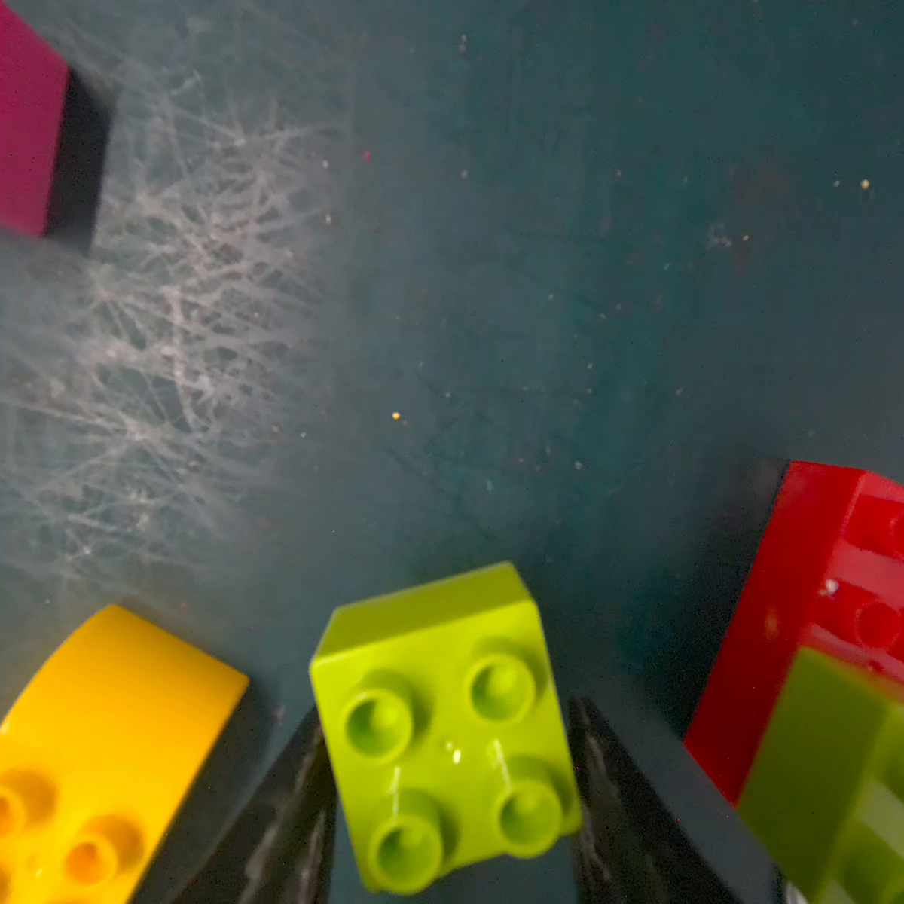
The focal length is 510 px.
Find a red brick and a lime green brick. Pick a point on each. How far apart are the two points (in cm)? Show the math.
Red brick: pixel (839, 578), depth: about 9.5 cm
Lime green brick: pixel (442, 752), depth: about 7.3 cm
Offset in the image plane: about 7.6 cm
Depth offset = 9.5 - 7.3 = 2.2 cm
Distance = sqrt(offset in the image plane^2 + depth offset^2) = sqrt(7.6^2 + 2.2^2) = 7.9 cm
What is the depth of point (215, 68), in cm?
10.1
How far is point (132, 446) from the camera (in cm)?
10.3
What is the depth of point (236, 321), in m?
0.103
